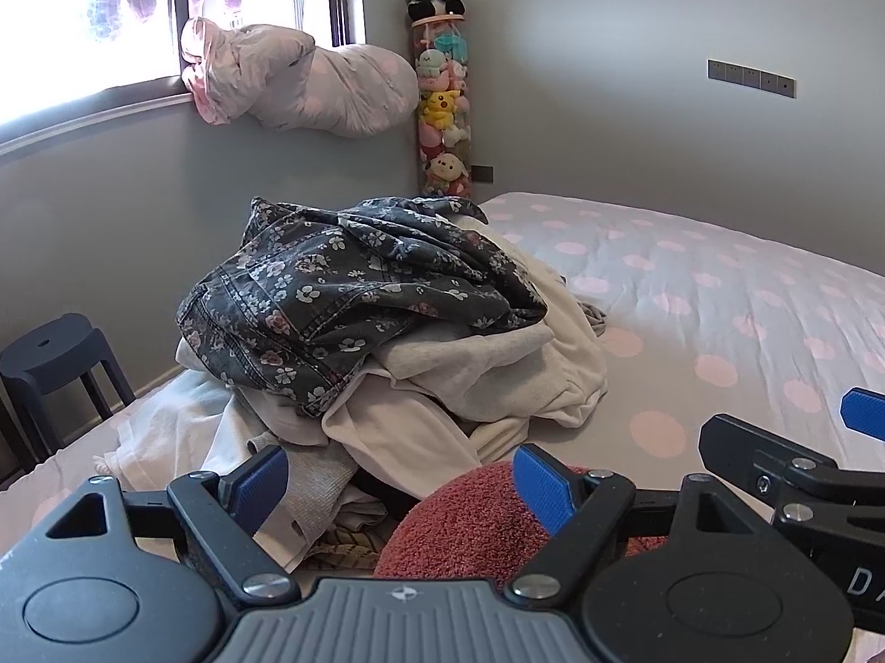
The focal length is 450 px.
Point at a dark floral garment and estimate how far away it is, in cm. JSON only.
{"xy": [316, 289], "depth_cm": 33.9}
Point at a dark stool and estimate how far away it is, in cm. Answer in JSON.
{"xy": [57, 352], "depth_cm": 71.5}
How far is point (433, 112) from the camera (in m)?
1.918
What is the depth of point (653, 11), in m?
1.293
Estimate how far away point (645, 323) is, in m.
0.630
